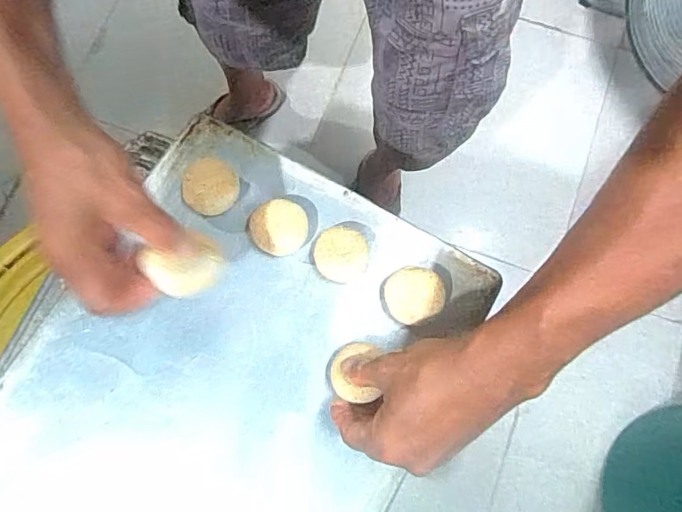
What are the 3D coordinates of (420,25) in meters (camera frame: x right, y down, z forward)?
(0.080, -0.232, 0.479)

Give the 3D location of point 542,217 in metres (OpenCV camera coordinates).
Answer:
(0.433, -0.083, 1.021)

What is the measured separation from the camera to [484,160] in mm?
1049

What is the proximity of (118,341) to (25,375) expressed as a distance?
0.259 feet

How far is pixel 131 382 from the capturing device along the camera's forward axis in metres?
0.407

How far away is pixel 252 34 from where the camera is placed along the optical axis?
658 mm

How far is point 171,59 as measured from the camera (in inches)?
50.09

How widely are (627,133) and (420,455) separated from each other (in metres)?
1.024

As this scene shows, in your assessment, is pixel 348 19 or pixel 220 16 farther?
pixel 348 19

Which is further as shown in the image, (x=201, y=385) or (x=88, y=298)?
(x=201, y=385)

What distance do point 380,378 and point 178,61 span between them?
1.224 metres

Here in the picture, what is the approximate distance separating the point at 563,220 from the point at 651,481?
1.676 ft

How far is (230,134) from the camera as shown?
1.506 feet

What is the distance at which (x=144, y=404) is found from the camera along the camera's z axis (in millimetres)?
405

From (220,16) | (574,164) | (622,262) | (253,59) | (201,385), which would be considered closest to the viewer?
(622,262)

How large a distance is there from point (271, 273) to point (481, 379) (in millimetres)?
219

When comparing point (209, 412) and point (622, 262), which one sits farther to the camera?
point (209, 412)

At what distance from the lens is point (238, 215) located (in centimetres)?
44.2

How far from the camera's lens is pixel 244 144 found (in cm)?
45.8

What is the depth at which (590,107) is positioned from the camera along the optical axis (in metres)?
1.076

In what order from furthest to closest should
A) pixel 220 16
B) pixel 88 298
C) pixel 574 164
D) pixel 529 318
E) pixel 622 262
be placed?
pixel 574 164, pixel 220 16, pixel 88 298, pixel 529 318, pixel 622 262

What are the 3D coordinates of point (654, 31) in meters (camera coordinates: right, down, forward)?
(0.620, -0.444, 0.942)

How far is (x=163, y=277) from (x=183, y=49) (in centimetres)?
117.7
